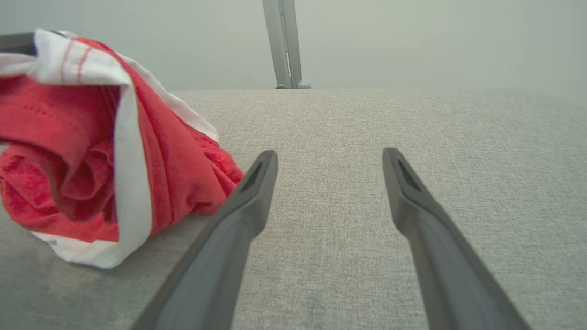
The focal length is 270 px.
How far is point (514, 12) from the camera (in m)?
0.571
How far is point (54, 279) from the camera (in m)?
0.173
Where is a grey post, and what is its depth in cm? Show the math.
Location: (279, 14)
Endpoints: (265, 19), (295, 14)
Apparent span = sqrt((295 - 265)**2 + (19 - 14)**2) = 30 px
Real span ~ 7.5 cm
Distance = focal length * real span / apparent span = 270 * 7.5 / 30 = 67.5 cm
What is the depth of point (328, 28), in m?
0.643
